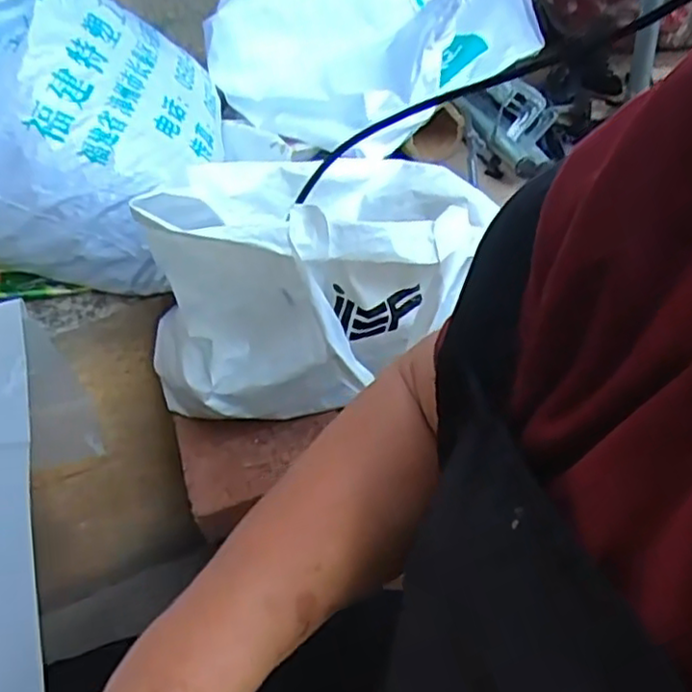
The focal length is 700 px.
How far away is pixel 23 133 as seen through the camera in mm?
595

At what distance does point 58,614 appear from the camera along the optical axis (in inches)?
36.75

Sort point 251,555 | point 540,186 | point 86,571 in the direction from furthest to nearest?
point 86,571, point 251,555, point 540,186

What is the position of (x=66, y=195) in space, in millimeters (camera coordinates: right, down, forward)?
(-244, -132, 614)

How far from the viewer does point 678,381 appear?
0.644 feet

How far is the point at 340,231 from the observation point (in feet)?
1.533

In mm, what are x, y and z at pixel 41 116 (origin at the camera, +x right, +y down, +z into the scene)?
(-258, -195, 593)

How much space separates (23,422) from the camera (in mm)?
510

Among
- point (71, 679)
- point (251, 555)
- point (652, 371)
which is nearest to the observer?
point (652, 371)

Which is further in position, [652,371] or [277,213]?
[277,213]

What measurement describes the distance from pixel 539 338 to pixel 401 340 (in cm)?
33.0

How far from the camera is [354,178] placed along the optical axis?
2.009 ft

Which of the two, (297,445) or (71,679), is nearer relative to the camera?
(297,445)

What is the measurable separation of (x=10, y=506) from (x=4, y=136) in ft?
1.052

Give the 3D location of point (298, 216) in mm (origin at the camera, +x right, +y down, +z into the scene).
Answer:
(-32, -89, 472)

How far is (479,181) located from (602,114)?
23.3 centimetres

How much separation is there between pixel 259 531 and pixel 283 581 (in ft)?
0.080

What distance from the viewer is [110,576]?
3.117ft

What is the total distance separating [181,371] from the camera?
608 mm

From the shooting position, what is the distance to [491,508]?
243 millimetres

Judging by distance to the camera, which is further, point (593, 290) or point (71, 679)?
point (71, 679)

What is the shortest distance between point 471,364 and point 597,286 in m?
0.071

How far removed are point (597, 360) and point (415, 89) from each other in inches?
22.32
